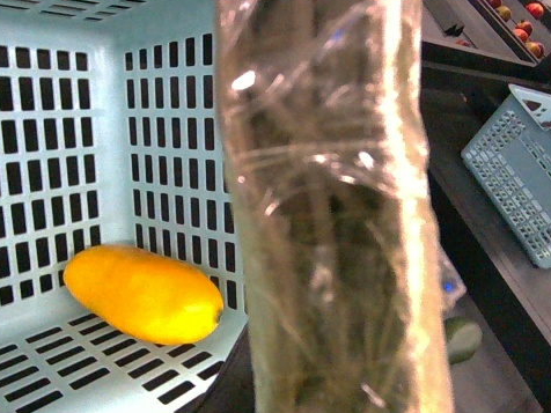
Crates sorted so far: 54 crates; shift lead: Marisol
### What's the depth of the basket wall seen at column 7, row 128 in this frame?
282 mm.

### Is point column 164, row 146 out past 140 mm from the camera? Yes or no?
Yes.

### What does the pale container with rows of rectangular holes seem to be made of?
Molded plastic

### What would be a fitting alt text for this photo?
A yellow-orange, oblong item rests in a pale slotted basket, with a blurry see-through object close to the camera.

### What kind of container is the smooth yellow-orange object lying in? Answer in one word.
Basket

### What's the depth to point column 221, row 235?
294 mm.

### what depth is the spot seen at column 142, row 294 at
284 mm.

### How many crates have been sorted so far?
So far, 54 crates have been sorted.

